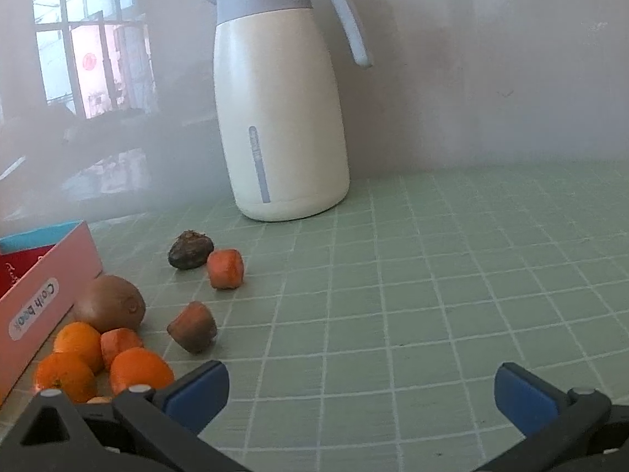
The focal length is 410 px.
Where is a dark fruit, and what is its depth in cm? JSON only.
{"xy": [190, 251], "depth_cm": 34.1}
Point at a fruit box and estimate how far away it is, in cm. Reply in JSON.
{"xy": [21, 283], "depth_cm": 24.5}
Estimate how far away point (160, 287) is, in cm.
33.0
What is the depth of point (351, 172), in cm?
51.7
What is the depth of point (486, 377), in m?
0.208
